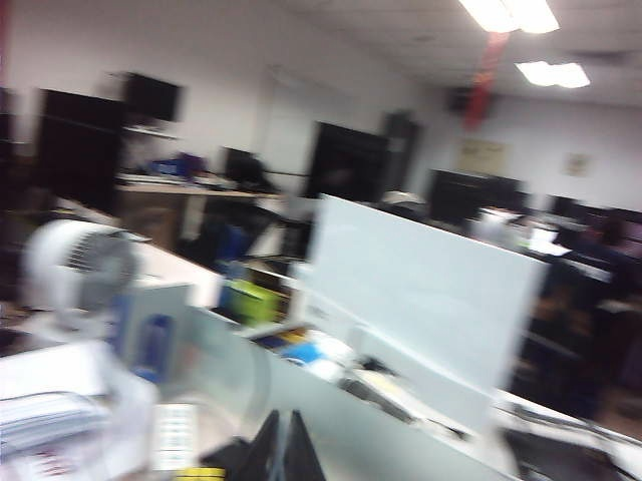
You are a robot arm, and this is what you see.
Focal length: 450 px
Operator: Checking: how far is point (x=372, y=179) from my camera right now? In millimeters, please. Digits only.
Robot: 4609
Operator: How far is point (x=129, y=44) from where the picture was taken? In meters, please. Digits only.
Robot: 3.89
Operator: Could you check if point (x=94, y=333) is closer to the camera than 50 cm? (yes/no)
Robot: No.
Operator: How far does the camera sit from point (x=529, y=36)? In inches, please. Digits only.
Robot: 177
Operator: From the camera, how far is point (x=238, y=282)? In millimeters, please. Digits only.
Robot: 1193
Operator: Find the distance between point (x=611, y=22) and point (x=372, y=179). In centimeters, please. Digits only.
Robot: 243
